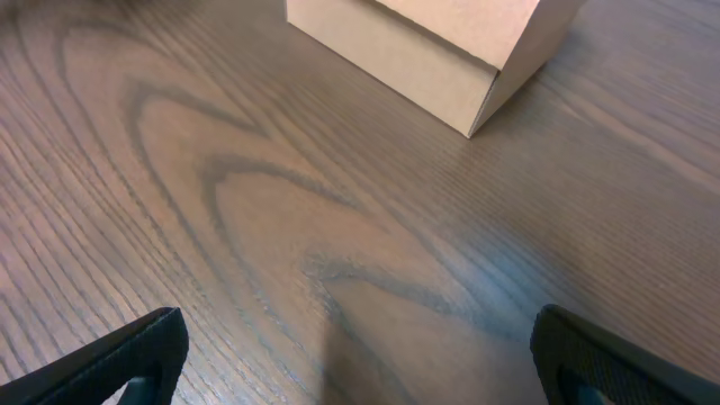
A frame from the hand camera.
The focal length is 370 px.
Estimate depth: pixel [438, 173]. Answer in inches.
around 9.5 in
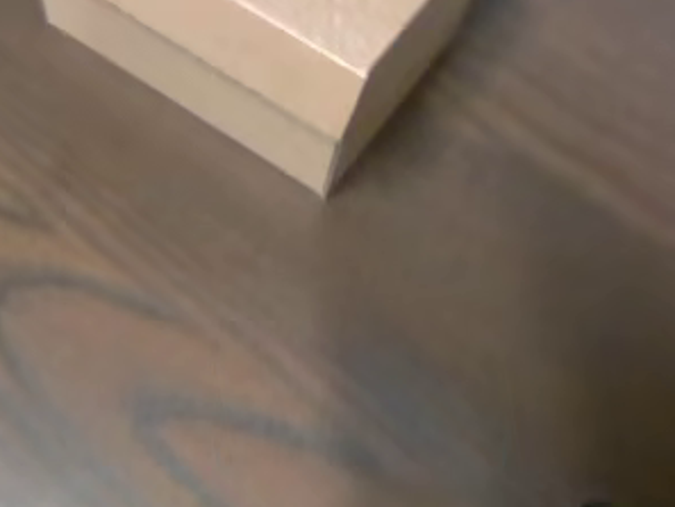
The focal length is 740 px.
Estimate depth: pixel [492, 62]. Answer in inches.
around 17.4 in
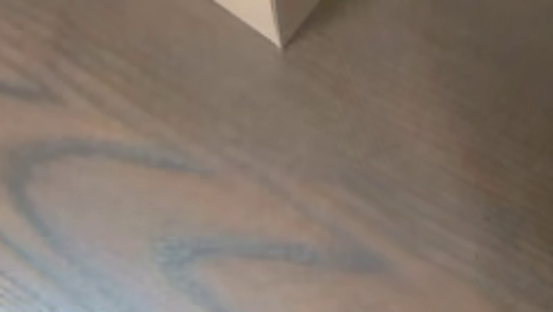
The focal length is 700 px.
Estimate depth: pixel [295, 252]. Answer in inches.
around 14.2 in
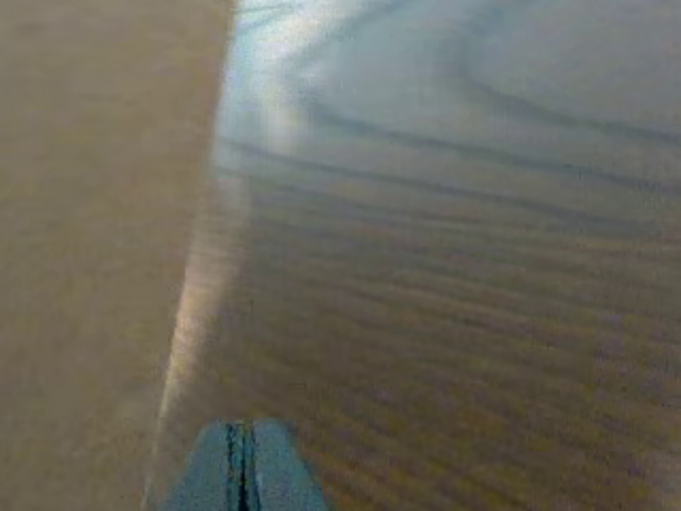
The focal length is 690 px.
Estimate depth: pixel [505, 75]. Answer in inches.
around 8.5 in
